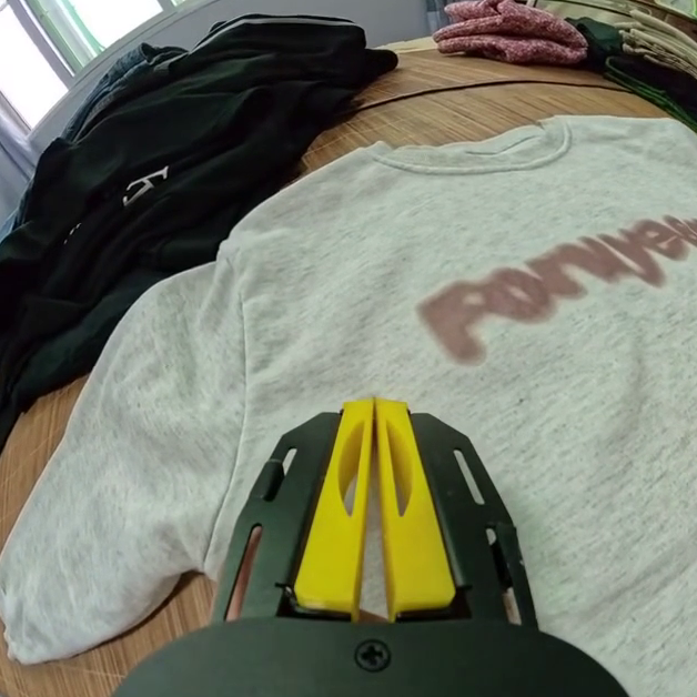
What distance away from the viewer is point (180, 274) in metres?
0.34

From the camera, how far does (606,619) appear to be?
88mm

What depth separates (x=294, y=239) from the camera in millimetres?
345

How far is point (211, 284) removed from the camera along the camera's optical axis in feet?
1.09

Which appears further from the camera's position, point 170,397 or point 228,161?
point 228,161

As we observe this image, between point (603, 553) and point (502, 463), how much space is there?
84 mm

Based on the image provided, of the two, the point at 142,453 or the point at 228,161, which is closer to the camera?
the point at 142,453

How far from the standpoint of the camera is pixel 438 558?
6.0 cm

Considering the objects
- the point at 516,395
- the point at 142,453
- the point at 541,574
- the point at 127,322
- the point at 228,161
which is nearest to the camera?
the point at 541,574

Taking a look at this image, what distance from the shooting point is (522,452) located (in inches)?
6.44

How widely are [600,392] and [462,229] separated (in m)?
0.20

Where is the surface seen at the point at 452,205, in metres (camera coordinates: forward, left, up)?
(0.310, -0.105, 0.155)

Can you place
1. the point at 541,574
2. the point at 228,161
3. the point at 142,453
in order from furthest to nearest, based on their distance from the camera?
1. the point at 228,161
2. the point at 142,453
3. the point at 541,574

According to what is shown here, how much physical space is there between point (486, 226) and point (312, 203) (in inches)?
7.84

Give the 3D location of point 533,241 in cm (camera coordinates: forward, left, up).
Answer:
(25.8, -16.8, 10.7)

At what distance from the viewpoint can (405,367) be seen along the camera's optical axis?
0.727ft

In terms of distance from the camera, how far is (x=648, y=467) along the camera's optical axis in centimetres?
12.7

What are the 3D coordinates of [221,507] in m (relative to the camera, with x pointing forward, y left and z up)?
(0.187, 0.090, -0.105)

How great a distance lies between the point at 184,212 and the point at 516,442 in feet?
1.49

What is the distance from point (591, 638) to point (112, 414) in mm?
438

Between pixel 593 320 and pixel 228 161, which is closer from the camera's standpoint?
pixel 593 320

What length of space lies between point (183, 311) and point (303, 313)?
144mm

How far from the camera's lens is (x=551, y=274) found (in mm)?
233
